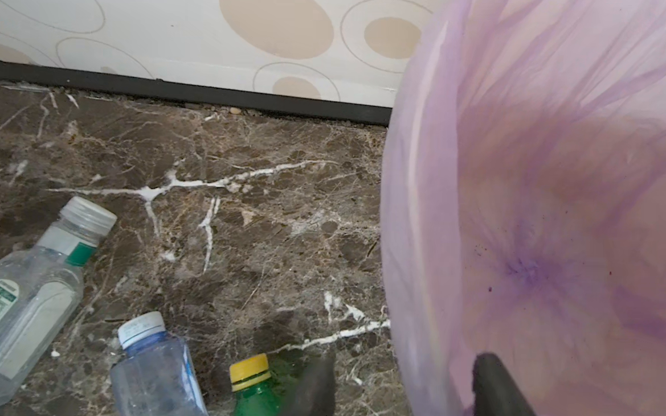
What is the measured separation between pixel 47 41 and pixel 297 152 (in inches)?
11.65

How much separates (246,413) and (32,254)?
225 millimetres

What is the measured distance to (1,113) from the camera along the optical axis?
18.83 inches

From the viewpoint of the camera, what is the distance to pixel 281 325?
0.397 meters

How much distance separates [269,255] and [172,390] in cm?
12.5

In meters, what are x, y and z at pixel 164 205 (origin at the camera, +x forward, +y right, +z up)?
(0.436, -0.168, 0.006)

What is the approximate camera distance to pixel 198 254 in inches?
16.58

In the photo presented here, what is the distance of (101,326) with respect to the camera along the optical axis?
0.417 m

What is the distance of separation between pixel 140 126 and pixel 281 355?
0.906ft

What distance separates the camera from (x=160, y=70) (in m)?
0.476

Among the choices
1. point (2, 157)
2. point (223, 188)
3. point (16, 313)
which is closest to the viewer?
point (16, 313)

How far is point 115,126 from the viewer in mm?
461

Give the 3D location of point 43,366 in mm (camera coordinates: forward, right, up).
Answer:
(416, -251, -128)

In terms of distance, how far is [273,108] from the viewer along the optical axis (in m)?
0.457

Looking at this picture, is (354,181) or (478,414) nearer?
(478,414)

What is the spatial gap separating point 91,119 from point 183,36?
14.0 cm

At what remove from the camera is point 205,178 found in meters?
0.438

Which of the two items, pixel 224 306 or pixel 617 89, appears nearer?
pixel 617 89

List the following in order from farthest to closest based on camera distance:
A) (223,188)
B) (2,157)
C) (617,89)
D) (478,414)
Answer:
(2,157)
(223,188)
(617,89)
(478,414)

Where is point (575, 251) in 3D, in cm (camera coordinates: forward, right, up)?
(30.5, 21.0, -3.6)

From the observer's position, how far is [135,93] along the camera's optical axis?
1.580 feet

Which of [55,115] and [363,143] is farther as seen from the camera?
[55,115]

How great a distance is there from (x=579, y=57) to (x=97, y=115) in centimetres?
48.0
